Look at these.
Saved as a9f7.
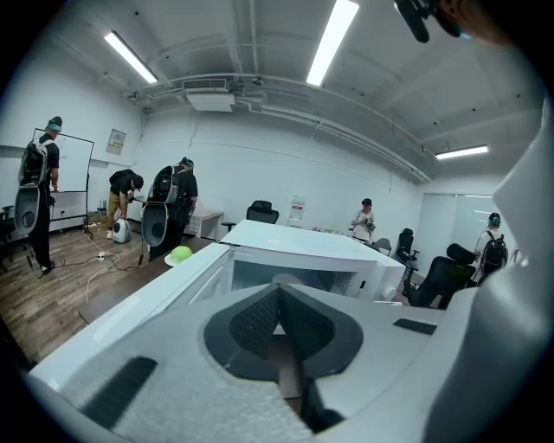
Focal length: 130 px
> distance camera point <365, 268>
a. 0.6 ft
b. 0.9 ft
b
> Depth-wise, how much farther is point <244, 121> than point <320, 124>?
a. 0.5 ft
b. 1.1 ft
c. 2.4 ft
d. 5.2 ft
b
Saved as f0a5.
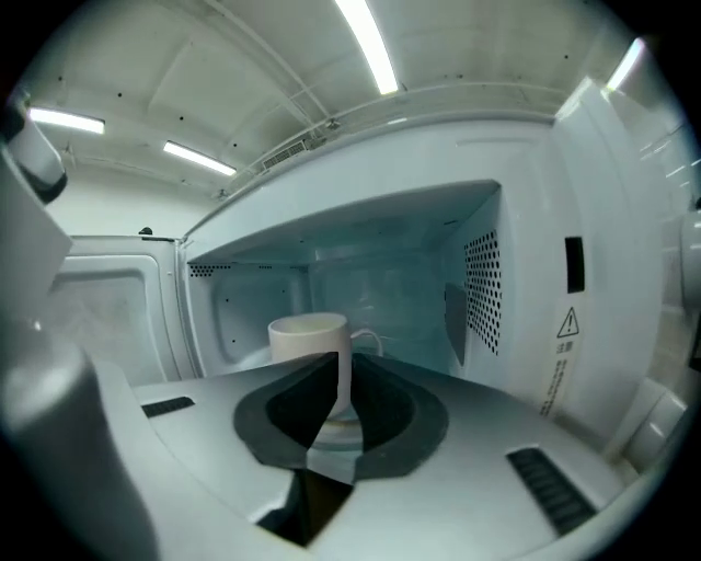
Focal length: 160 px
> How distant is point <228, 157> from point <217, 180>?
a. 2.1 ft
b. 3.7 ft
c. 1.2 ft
a
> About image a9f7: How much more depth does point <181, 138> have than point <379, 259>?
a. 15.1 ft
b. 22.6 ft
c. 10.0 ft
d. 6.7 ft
d
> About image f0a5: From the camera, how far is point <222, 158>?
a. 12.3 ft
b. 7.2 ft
b
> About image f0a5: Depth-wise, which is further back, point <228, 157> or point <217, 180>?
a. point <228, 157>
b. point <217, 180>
b
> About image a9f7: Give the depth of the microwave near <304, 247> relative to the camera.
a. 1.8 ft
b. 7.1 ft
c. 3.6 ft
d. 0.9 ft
d
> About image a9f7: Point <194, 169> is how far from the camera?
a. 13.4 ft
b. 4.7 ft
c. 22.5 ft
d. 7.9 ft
d
